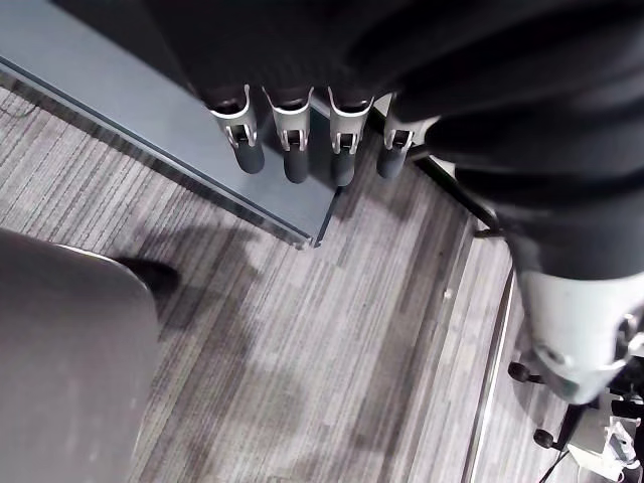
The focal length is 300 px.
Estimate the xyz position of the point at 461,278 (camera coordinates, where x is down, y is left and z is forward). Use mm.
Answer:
(82, -386, 908)

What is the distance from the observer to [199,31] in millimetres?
67

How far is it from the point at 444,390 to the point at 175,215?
0.816m

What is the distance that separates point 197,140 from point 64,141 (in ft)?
0.761

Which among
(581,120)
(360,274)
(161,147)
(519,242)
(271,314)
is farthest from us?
(360,274)

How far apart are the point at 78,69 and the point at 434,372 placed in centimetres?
94.6

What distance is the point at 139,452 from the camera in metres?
0.522

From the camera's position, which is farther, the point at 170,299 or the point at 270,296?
the point at 270,296

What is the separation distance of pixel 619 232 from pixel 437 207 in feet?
2.781

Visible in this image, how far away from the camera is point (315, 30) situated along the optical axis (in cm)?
6.2

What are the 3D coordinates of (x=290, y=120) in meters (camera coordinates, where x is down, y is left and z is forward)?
(-0.057, 0.018, 0.135)

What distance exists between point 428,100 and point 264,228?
1.930 ft

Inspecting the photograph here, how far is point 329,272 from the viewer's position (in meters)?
0.698

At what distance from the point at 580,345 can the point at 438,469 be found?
97.1 cm

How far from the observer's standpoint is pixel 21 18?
353 mm

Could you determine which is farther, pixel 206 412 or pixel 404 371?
pixel 404 371

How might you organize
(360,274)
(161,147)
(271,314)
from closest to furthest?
(161,147) → (271,314) → (360,274)

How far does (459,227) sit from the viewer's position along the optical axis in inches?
35.89

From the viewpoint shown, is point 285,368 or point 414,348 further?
point 414,348

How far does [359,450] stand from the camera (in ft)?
2.371

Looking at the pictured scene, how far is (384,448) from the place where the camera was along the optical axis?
0.758 m

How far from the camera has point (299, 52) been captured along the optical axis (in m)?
0.069

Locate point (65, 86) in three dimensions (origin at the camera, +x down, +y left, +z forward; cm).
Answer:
(-20.3, 32.8, 37.5)
